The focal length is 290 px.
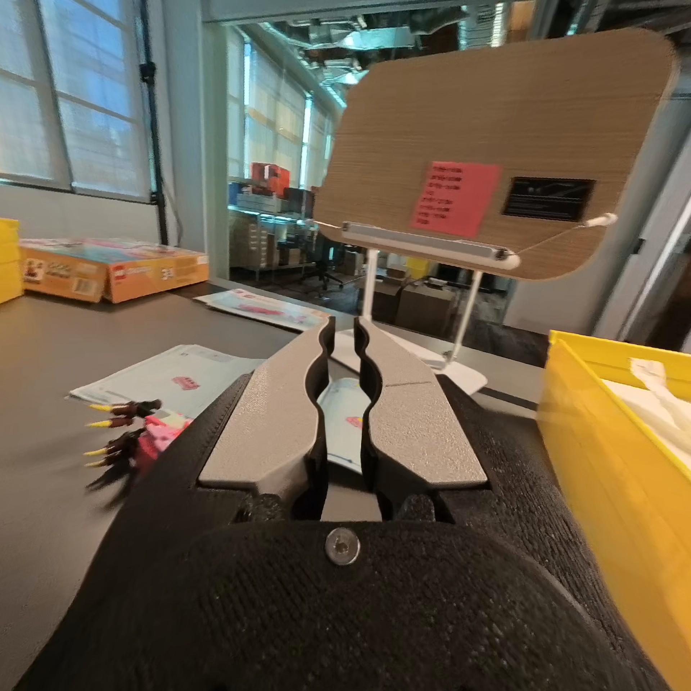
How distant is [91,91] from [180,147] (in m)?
0.722

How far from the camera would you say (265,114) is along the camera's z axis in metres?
4.179

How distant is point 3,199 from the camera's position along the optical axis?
82.13 inches

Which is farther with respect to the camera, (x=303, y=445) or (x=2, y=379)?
(x=2, y=379)

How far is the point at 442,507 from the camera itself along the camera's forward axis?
61mm

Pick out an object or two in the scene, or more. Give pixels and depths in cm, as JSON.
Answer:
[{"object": "model", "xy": [149, 437], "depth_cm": 17.4}, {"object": "wooden book stand", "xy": [486, 149], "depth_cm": 31.8}, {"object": "yellow bin", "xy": [598, 467], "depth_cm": 17.9}, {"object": "orange box", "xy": [112, 269], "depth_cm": 42.3}]

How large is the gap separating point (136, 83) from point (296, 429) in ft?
13.387

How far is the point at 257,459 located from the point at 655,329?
2970 mm

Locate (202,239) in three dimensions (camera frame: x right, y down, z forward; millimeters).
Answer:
(-1607, -1186, 3256)

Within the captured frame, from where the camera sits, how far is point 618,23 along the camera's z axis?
2318 mm

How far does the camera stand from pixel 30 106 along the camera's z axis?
2133mm

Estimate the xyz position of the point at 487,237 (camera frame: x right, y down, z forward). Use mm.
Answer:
(154, -117, 314)

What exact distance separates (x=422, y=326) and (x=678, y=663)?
2.797 metres

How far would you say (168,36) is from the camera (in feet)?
8.902

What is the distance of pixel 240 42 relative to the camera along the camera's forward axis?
351.5 cm

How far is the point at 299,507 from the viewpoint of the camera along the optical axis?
0.182 metres

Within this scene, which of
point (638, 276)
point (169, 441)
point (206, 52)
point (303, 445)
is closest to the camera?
point (303, 445)

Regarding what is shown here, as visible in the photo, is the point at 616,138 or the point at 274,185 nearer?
the point at 616,138
